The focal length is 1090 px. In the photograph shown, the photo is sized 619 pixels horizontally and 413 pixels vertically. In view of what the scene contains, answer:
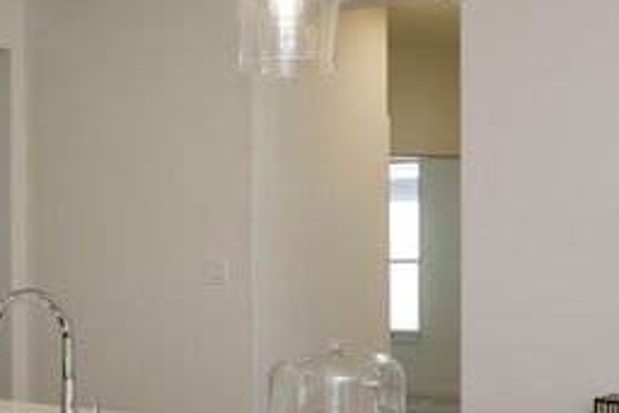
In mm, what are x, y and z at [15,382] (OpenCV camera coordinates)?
(-1392, 836, 5091)

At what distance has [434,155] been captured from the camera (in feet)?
25.9

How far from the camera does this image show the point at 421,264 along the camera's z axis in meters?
8.98

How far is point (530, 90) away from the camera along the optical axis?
151 inches

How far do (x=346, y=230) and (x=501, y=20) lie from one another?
5.80ft

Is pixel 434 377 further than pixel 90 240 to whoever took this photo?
Yes

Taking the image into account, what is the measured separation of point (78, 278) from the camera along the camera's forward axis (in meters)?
5.00

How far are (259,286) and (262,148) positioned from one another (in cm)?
58

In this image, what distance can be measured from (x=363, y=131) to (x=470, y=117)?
1.73 meters

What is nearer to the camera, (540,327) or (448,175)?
(540,327)

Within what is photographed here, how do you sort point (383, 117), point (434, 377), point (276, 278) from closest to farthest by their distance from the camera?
point (276, 278) < point (383, 117) < point (434, 377)

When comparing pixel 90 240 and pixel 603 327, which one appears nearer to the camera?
pixel 603 327

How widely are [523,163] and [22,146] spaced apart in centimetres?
252

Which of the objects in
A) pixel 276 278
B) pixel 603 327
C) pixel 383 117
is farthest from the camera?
pixel 383 117

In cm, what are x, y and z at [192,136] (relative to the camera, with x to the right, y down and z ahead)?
(-50, -30, 468)

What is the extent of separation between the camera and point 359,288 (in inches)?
216

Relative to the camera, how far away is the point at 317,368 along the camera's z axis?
1.93m

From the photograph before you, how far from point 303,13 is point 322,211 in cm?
316

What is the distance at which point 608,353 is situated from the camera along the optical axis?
3.61 metres

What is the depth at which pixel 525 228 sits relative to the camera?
3803mm

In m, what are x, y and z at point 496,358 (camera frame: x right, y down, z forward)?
(0.66, 0.54, 3.84)

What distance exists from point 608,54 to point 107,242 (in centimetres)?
237

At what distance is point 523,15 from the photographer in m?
3.85
